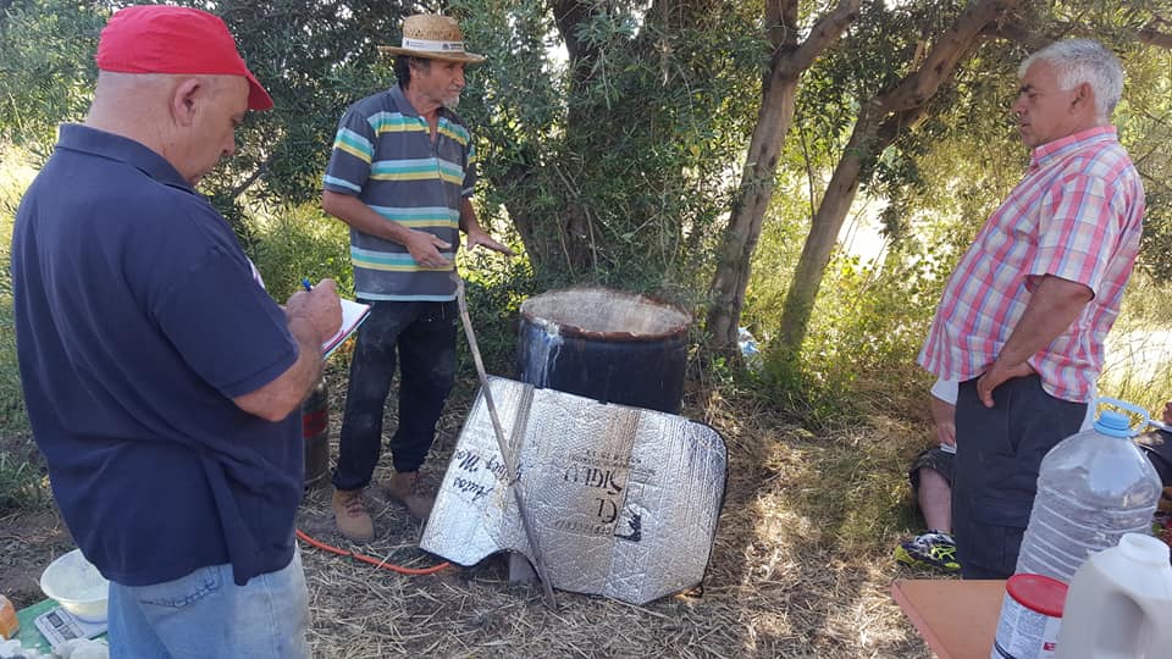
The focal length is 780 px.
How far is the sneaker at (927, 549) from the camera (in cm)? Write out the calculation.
Opposite edges: (895, 552), (958, 563)
Physical size across the line of sight ~ 28.7 cm
Size in pixels = sqrt((958 - 895)**2 + (563 - 552)**2) = 64 px
Distance from the camera = focal length * physical size / size in pixels = 780 * 28.7 / 64 = 349.8 cm
